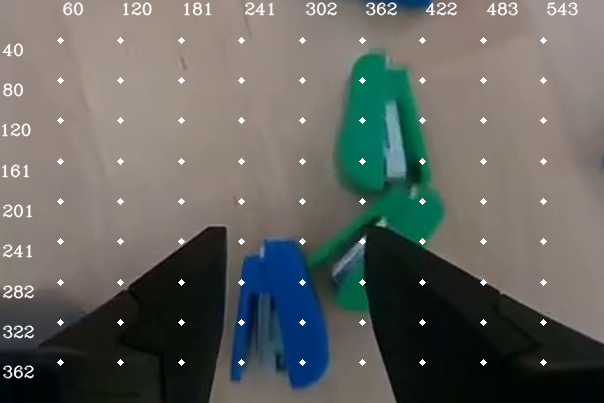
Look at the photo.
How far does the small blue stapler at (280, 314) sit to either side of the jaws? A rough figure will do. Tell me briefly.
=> 1 millimetre left, roughly.
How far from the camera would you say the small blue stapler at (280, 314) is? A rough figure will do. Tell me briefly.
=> 139 millimetres, roughly.
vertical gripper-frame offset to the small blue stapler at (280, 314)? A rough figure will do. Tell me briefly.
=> Just 31 millimetres down.
